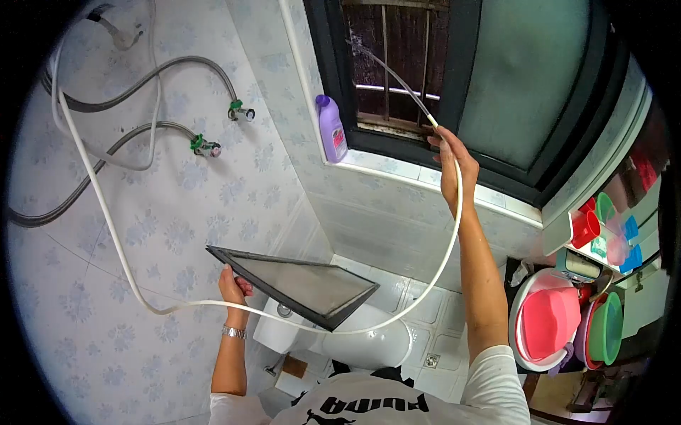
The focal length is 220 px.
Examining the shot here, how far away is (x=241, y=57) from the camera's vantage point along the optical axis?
384mm

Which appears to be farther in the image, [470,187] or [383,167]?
[383,167]

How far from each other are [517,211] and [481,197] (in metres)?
0.138

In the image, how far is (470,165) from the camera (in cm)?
30.1

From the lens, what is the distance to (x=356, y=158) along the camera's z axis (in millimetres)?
689

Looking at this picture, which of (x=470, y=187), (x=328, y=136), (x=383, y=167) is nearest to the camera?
(x=470, y=187)

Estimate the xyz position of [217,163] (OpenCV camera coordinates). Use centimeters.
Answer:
(-31.5, -14.4, 47.2)

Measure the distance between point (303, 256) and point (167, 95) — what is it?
99.5 cm

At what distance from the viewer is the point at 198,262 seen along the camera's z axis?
0.502 meters

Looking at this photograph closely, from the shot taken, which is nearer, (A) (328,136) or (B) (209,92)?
(B) (209,92)

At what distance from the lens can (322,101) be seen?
507 mm

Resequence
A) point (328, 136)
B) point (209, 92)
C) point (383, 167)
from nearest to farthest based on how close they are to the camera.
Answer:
point (209, 92) < point (328, 136) < point (383, 167)

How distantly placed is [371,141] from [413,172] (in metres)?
0.185

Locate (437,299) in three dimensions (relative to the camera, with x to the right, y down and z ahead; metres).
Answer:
(0.656, 0.547, 1.332)

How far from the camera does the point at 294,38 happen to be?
343mm

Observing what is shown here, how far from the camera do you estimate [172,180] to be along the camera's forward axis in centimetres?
35.8

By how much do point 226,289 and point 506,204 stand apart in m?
0.813

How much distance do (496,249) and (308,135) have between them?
2.600ft

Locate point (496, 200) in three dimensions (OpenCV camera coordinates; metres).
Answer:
(0.490, -0.064, 0.567)

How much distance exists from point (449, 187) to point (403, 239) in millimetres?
693

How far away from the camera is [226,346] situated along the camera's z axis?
35.1 centimetres

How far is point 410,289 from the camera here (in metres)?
1.462

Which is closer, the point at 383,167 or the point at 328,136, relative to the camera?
the point at 328,136
